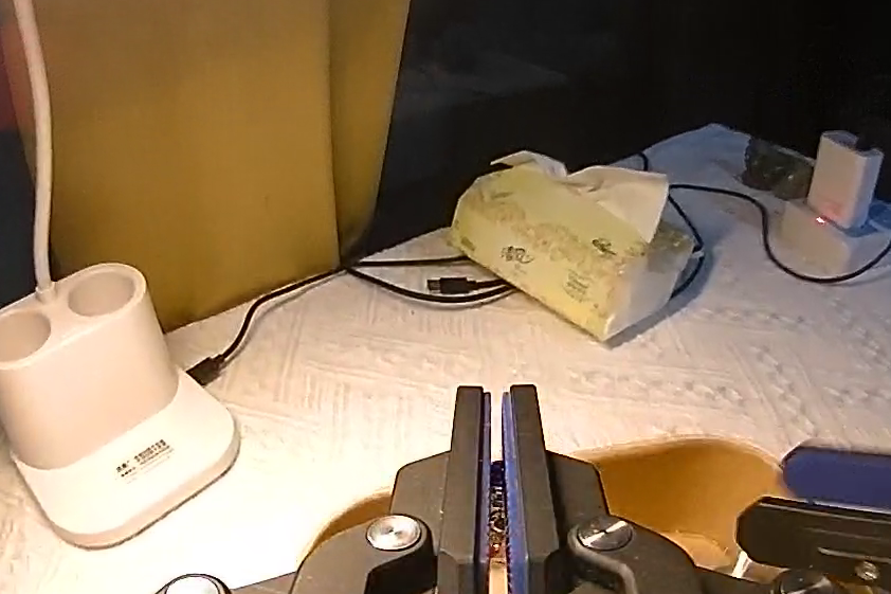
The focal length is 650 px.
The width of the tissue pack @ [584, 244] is 85 mm.
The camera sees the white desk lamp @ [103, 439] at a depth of 245 mm.
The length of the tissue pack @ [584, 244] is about 124 mm.
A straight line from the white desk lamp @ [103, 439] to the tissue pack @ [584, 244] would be 257 mm long.
